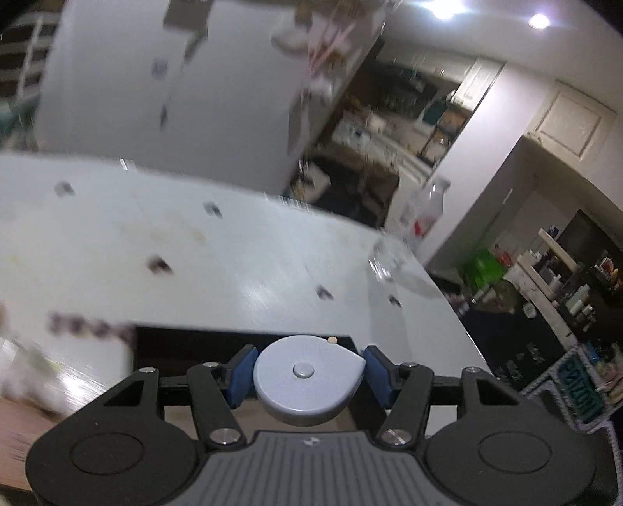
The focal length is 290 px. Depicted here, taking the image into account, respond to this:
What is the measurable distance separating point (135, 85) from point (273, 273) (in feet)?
2.989

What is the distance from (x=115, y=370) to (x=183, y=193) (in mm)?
332

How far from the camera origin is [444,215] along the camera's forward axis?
168.5cm

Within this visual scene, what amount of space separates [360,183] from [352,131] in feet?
5.958

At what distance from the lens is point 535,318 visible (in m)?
1.181

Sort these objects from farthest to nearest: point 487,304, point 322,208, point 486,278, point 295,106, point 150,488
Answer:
point 486,278, point 487,304, point 322,208, point 295,106, point 150,488

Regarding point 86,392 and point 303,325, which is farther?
point 303,325

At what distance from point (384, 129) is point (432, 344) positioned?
2.591 m

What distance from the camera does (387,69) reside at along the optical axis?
2.334 m

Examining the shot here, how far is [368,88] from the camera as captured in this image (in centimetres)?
274.5

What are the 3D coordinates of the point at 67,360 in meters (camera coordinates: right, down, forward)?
(-0.205, 0.065, 0.175)

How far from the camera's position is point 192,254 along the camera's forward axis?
348 mm

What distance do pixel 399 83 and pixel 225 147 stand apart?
8.256 feet

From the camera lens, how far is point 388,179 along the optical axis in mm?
1183

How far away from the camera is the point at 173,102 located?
78.7 centimetres

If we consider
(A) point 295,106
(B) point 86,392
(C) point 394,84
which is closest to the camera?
(B) point 86,392

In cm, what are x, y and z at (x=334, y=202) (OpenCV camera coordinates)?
(9.7, -33.9, 117.1)

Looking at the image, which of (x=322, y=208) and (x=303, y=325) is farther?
(x=322, y=208)

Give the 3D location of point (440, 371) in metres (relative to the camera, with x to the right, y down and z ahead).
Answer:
(0.207, 0.139, 0.419)

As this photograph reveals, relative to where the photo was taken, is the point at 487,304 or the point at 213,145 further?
the point at 487,304

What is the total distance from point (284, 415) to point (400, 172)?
2.285m

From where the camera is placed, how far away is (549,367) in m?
1.017

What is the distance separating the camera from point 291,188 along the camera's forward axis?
3.893 feet
